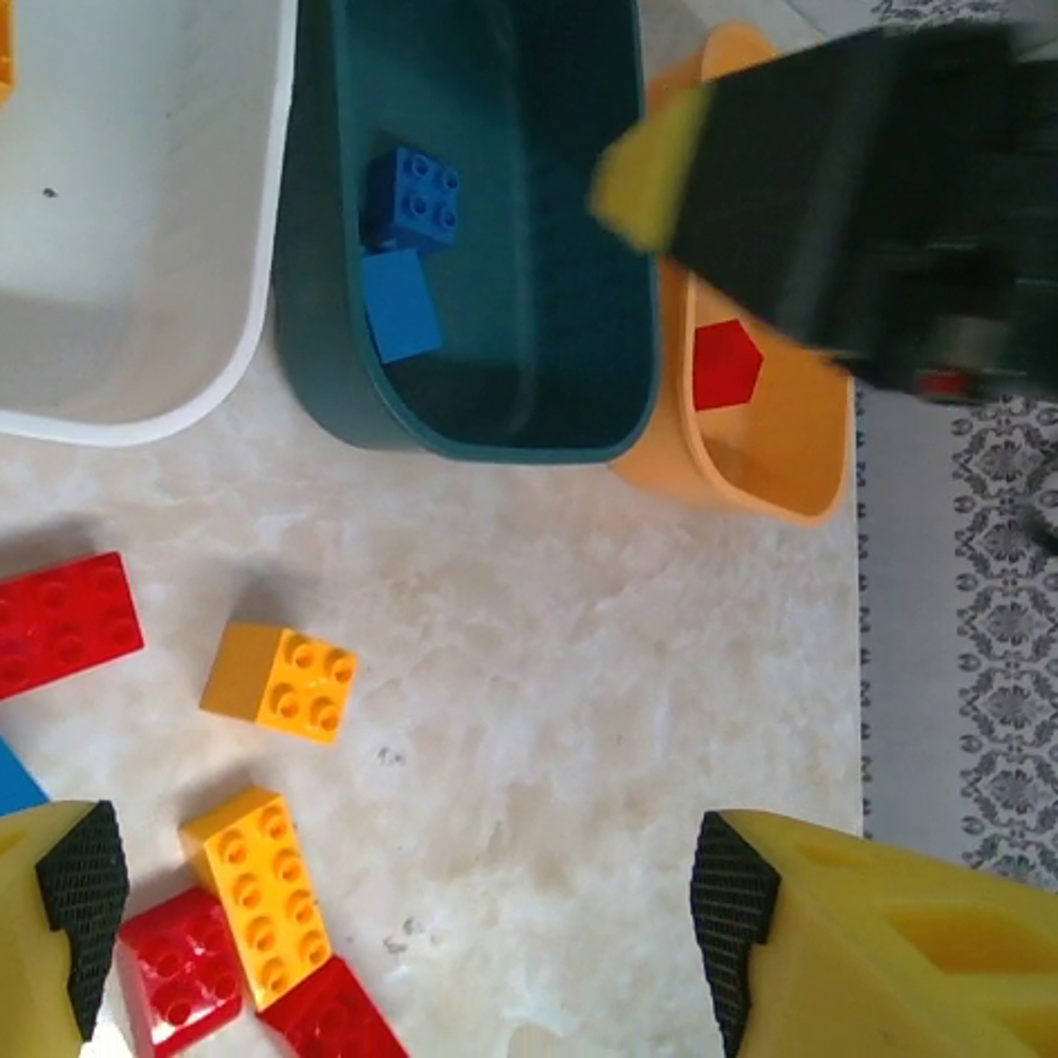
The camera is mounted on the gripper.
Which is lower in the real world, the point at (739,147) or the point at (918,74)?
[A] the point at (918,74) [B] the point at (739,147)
B
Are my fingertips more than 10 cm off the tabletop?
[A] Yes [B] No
A
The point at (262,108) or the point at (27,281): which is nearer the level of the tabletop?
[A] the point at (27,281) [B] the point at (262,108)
A
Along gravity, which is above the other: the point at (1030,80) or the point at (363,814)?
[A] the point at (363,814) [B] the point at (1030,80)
B
